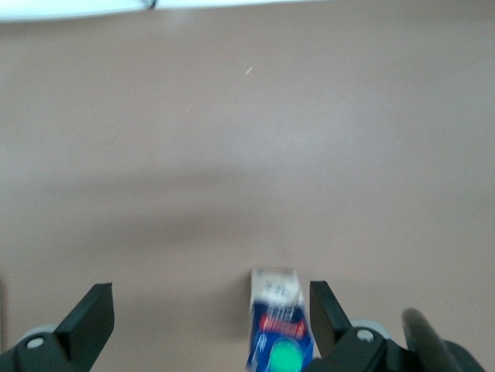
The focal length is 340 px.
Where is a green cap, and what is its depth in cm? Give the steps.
Location: (286, 355)
Edges: (269, 355), (301, 355)
Size in the image = 301 - 269 = 32 px
Real size ≈ 3.7 cm
Distance from the camera = focal length × real size / size in the image = 340 × 3.7 / 32 = 39.3 cm
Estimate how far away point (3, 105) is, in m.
0.573
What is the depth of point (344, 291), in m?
0.572
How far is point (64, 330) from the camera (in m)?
0.114
